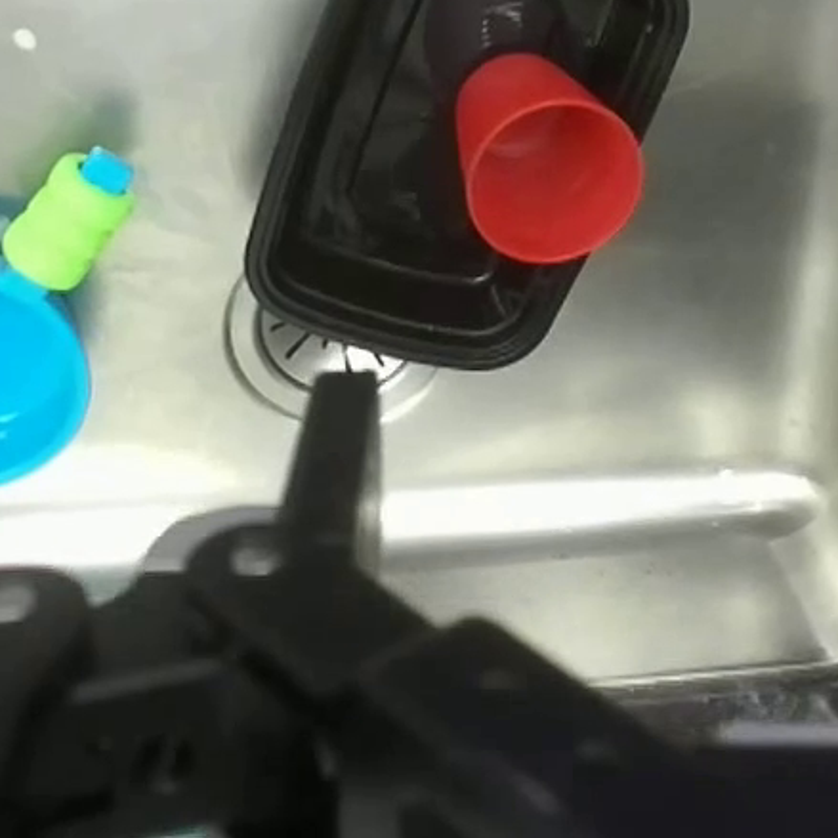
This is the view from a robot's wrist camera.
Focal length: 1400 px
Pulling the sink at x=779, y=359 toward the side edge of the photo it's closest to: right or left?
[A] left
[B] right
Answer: B
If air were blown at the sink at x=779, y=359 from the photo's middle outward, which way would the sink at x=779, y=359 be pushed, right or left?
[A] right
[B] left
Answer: A
